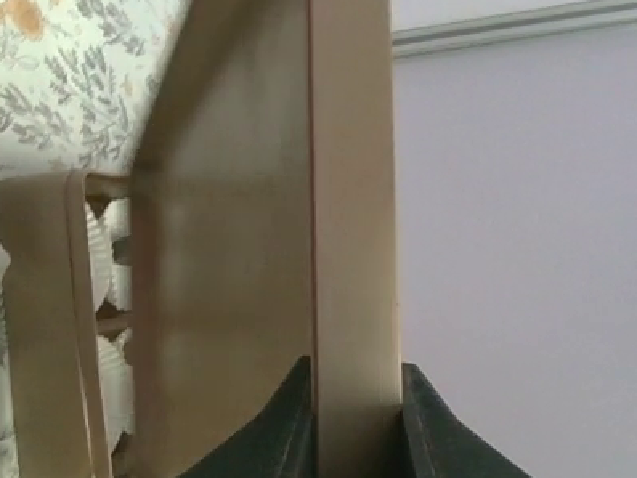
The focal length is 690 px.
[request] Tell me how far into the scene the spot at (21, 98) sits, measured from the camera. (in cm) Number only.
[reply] 47.2
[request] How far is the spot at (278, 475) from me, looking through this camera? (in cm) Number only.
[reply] 8.2
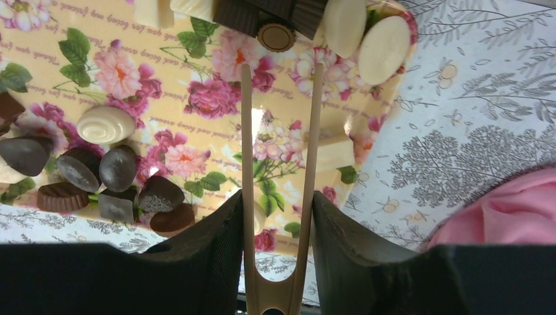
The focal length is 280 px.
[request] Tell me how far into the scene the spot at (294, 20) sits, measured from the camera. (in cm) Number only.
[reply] 15.9
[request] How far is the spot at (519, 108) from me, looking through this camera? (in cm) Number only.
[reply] 20.4
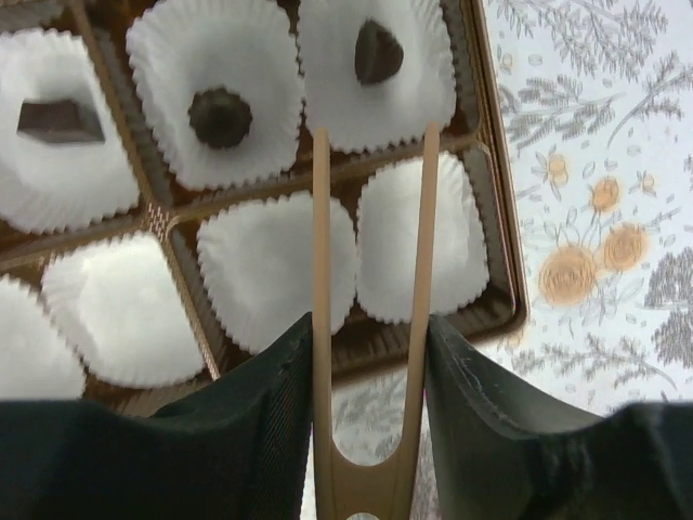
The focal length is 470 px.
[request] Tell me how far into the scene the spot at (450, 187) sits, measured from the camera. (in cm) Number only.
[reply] 25.8
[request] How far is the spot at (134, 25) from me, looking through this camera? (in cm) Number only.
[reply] 21.2
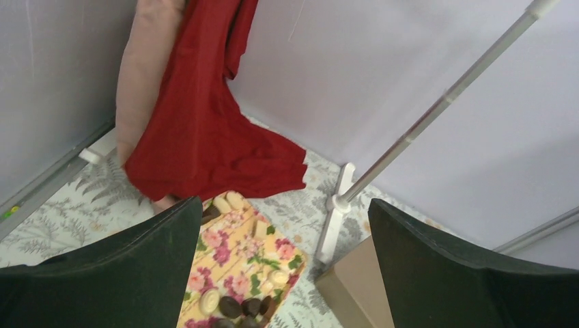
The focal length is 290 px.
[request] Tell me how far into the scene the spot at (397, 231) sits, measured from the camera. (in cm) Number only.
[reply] 11.1
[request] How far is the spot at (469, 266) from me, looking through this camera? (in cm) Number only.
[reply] 6.8
